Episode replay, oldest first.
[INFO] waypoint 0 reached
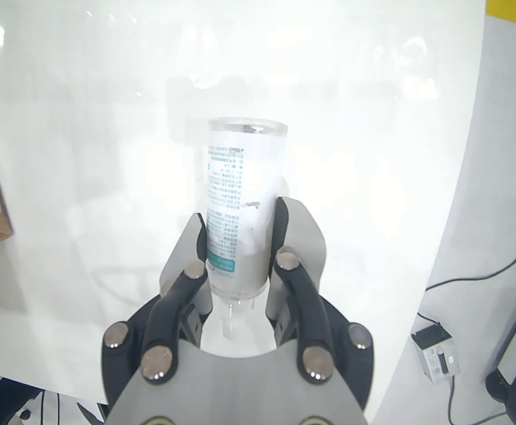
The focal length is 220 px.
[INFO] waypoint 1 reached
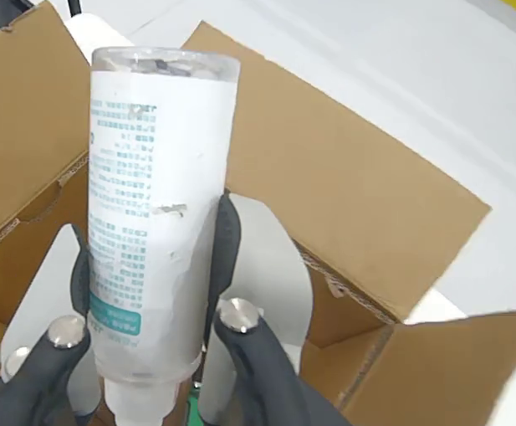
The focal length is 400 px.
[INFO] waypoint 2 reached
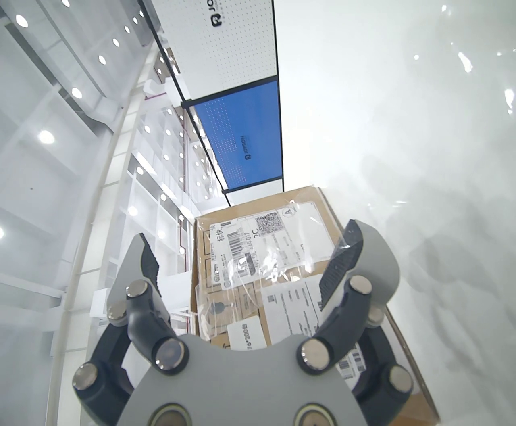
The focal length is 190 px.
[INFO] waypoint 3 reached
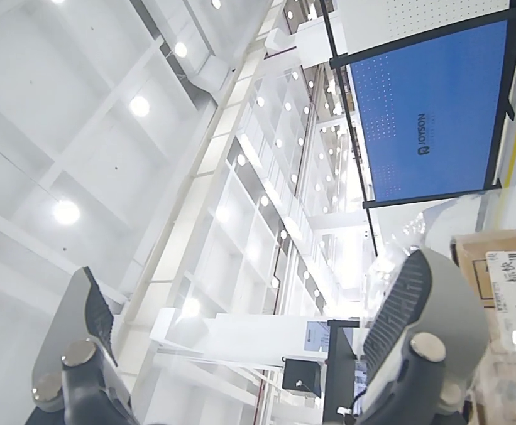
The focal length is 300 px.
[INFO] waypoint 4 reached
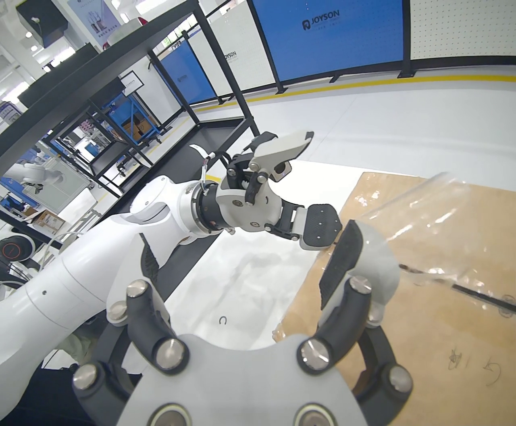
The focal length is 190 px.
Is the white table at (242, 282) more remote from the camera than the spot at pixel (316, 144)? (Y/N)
N
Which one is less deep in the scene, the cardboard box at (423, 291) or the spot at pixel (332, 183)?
The cardboard box at (423, 291)
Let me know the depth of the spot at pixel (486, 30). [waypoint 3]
184.8 centimeters
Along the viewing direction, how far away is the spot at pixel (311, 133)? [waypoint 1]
37.4 centimeters
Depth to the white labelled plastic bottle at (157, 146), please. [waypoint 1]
9.2 centimeters
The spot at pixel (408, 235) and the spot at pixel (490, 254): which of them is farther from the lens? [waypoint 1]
The spot at pixel (490, 254)
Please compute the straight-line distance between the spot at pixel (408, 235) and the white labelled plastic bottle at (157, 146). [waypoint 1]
30.8 centimeters
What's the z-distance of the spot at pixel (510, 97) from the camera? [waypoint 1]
169.1 centimeters
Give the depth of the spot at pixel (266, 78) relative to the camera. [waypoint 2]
203.5 centimeters
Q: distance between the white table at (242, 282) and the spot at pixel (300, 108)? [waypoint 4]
222.7 centimeters
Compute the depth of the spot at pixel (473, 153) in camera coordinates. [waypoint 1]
153.2 centimeters
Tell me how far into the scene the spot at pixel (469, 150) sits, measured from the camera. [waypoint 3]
239.9 centimeters
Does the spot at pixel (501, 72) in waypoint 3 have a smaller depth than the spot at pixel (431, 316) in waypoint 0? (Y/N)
N
